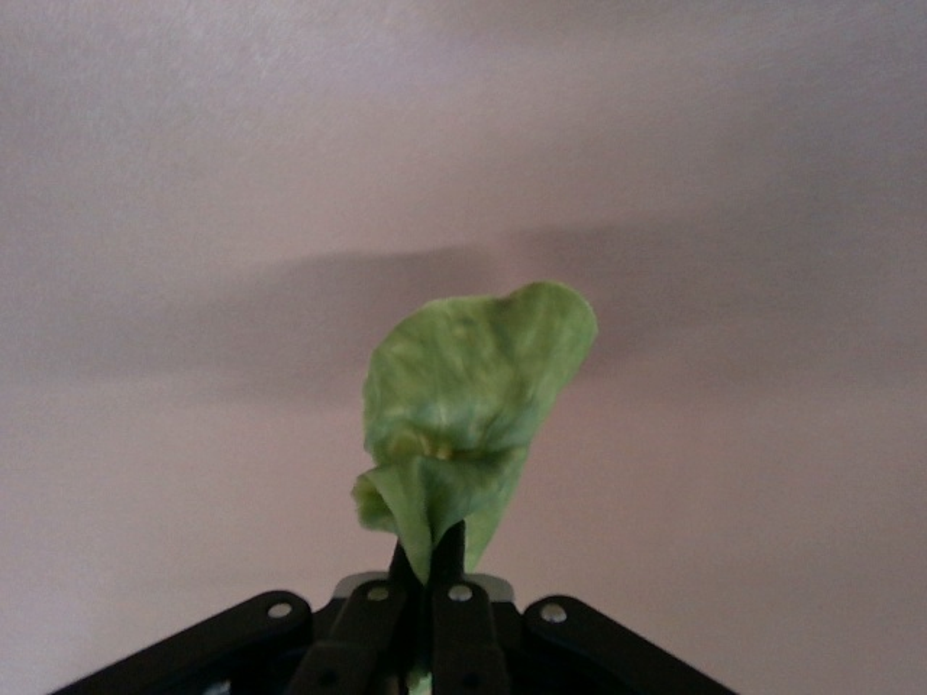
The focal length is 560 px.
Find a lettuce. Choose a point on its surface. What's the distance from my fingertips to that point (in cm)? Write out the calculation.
Where the fingertips would meet: at (432, 566), depth ~ 16.4 cm
Lettuce: at (468, 406), depth ~ 15.6 cm
Ahead = object depth - fingertip depth = 15.6 - 16.4 = -0.8 cm
Right of the fingertips ~ 1.0 cm
Down from the fingertips ~ -4.8 cm
Straight-line distance = sqrt(ahead**2 + right**2 + down**2) = sqrt((-0.8)**2 + 1.0**2 + (-4.8)**2) = 5.0 cm
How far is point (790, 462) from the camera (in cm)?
31.8
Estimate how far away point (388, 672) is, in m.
0.101
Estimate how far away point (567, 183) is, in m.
0.237
